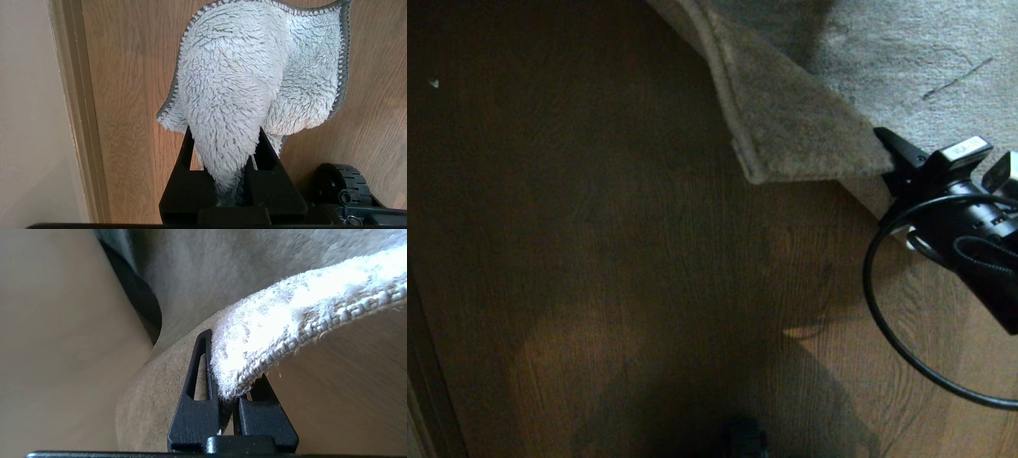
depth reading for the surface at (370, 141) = 20.5 in
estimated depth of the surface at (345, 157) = 21.3 in
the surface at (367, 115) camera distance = 19.4 in
